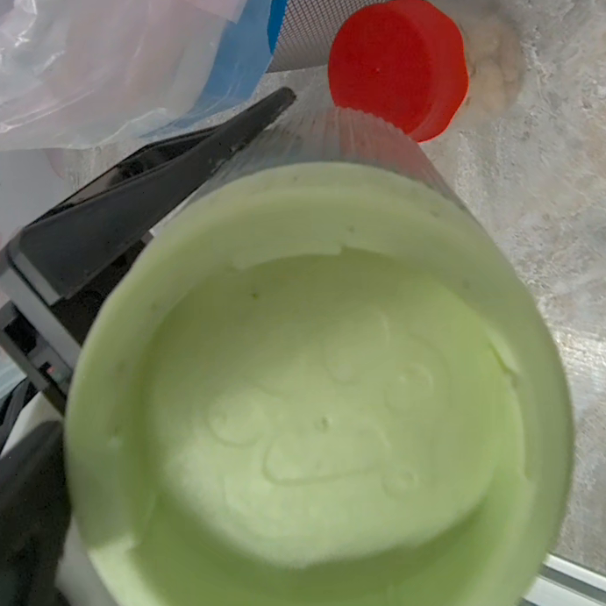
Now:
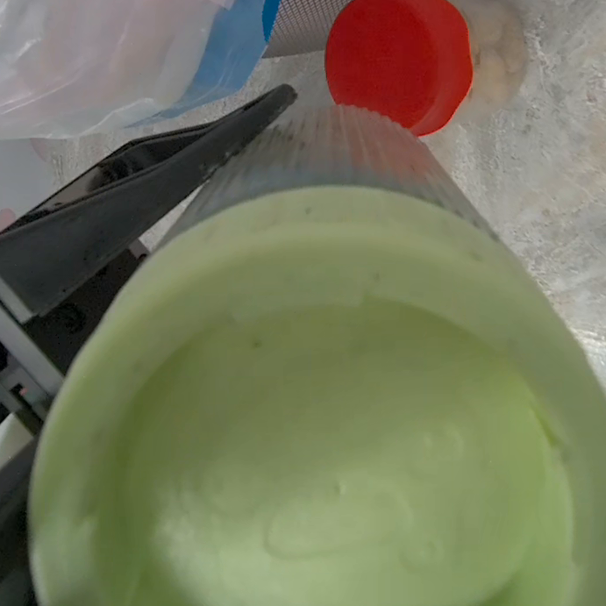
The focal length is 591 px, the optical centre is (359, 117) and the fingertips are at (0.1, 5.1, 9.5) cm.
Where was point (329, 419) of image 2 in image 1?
[318, 352]
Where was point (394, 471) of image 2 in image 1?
[374, 407]
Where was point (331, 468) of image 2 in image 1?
[319, 403]
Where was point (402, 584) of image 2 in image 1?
[384, 509]
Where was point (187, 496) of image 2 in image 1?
[196, 429]
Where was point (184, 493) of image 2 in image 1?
[194, 426]
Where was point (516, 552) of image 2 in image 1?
[483, 478]
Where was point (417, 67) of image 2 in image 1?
[415, 76]
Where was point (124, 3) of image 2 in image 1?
[140, 18]
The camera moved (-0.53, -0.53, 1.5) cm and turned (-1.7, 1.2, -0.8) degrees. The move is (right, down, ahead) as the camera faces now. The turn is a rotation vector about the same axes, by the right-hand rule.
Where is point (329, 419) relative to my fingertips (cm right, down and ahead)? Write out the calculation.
Match in image 1: (318, 352)
Lens distortion: small
With the camera's turn undone = (318, 352) rotated by (1.7, -1.2, 0.8) degrees = (303, 332)
Shift in y = 332 − 419 = -87 px
Pixels from centre = 332 − 117 = 215 px
Depth = (focal length × move down − pixels from centre × move ahead) / shift = (591 × (-0.53) − 215 × 1.5) / (-87) = (-313.23 − 322.5) / (-87) = -635.73 / (-87) = 7.3 cm
Right of the camera ≈ -0.4 cm
Down from the camera ≈ 3.5 cm
Offset = (right, down, depth) − fingertips = (-0.4, 3.5, 7.3) − (0.1, 5.1, 9.5) = (-0.5, -1.6, -2.2) cm
Is that point where the fingertips would close? no
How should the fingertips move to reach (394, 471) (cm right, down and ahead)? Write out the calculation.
Match in image 1: (374, 407)
Lens distortion: small
With the camera's turn undone = (374, 407) rotated by (1.7, -1.2, 0.8) degrees = (358, 386)
Shift in y = 386 − 471 = -85 px
Pixels from centre = 386 − 117 = 269 px
Depth = (focal length × move down − pixels from centre × move ahead) / shift = (591 × (-0.53) − 269 × 1.5) / (-85) = (-313.23 − 403.5) / (-85) = -716.73 / (-85) = 8.4 cm
Right of the camera ≈ 0.5 cm
Down from the camera ≈ 4.7 cm
Offset = (right, down, depth) − fingertips = (0.5, 4.7, 8.4) − (0.1, 5.1, 9.5) = (0.4, -0.4, -1.1) cm
Is that point where the fingertips would close? yes
